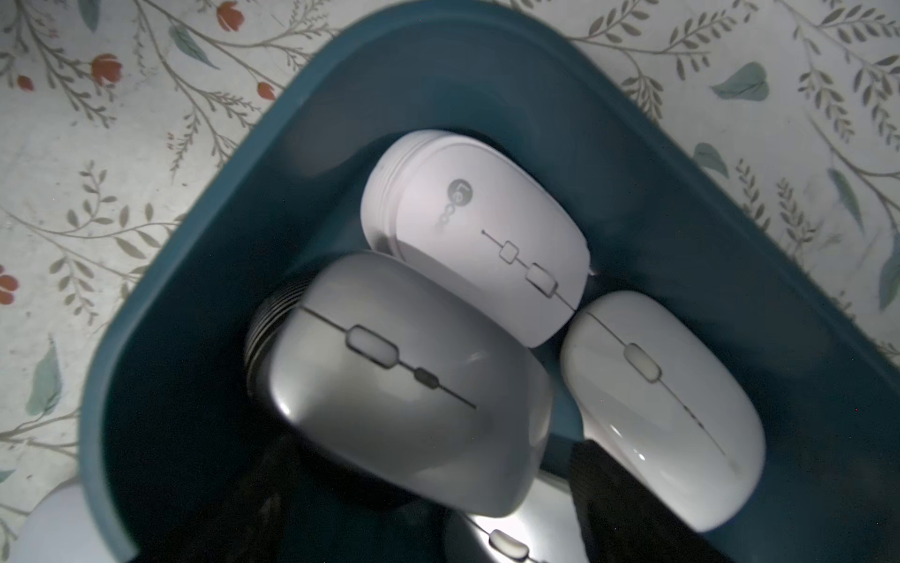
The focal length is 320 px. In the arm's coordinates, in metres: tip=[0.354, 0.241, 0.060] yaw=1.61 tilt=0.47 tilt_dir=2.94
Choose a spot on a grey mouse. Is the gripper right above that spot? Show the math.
Grey mouse: pixel (395, 376)
Going straight down, the gripper lands at: (438, 455)
Offset right in the picture ≈ -0.013 m
Offset up in the picture ≈ 0.024 m
Picture right, in the arm's axes = (cos(yaw), sin(yaw)) = (cos(1.61), sin(1.61)) = (-0.039, 0.999)
Picture up, in the arm's axes = (-sin(yaw), cos(yaw)) = (-0.999, -0.039)
Move = offset right × picture right + offset up × picture up = -0.013 × (-0.039, 0.999) + 0.024 × (-0.999, -0.039) = (-0.023, -0.014) m
Target = tip + move = (0.354, 0.241) + (-0.023, -0.014) = (0.331, 0.227) m
Length of the move = √((-0.023)² + (-0.014)²) = 0.027 m
Lined up (within 0.02 m)? 0.027 ≥ 0.02, so no
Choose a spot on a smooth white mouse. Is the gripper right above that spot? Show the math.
Smooth white mouse: pixel (670, 415)
Going straight down, the gripper lands at: (438, 455)
Offset right in the picture ≈ 0.098 m
Offset up in the picture ≈ -0.003 m
Picture right, in the arm's axes = (cos(yaw), sin(yaw)) = (cos(1.61), sin(1.61)) = (-0.039, 0.999)
Picture up, in the arm's axes = (-sin(yaw), cos(yaw)) = (-0.999, -0.039)
Move = offset right × picture right + offset up × picture up = 0.098 × (-0.039, 0.999) + (-0.003) × (-0.999, -0.039) = (-0.001, 0.098) m
Target = tip + move = (0.354, 0.241) + (-0.001, 0.098) = (0.353, 0.339) m
Length of the move = √((-0.001)² + 0.098²) = 0.098 m
Lined up (within 0.02 m)? 0.098 ≥ 0.02, so no
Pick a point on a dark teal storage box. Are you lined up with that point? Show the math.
Dark teal storage box: pixel (464, 67)
Going straight down, the gripper lands at: (438, 455)
Offset right in the picture ≈ 0.007 m
Offset up in the picture ≈ 0.108 m
Picture right, in the arm's axes = (cos(yaw), sin(yaw)) = (cos(1.61), sin(1.61)) = (-0.039, 0.999)
Picture up, in the arm's axes = (-sin(yaw), cos(yaw)) = (-0.999, -0.039)
Move = offset right × picture right + offset up × picture up = 0.007 × (-0.039, 0.999) + 0.108 × (-0.999, -0.039) = (-0.108, 0.003) m
Target = tip + move = (0.354, 0.241) + (-0.108, 0.003) = (0.246, 0.244) m
Length of the move = √((-0.108)² + 0.003²) = 0.108 m
Lined up (within 0.02 m)? 0.108 ≥ 0.02, so no
